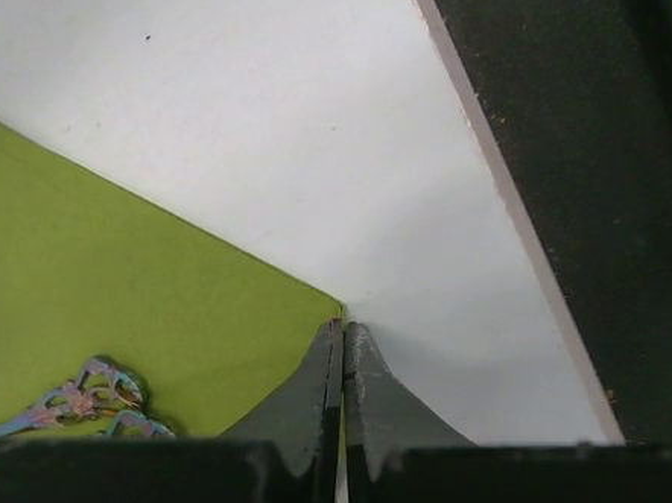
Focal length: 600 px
- farther item, the spot at 318,380 vs the spot at 646,421: the spot at 646,421
- the spot at 348,50 z-depth: 0.142m
- depth at the spot at 161,116: 0.171m
- further back: the spot at 233,140 or the spot at 502,178: the spot at 233,140
- real distance the spot at 502,178 to the spot at 318,380: 0.062m
- measured depth of the spot at 540,41: 0.122m
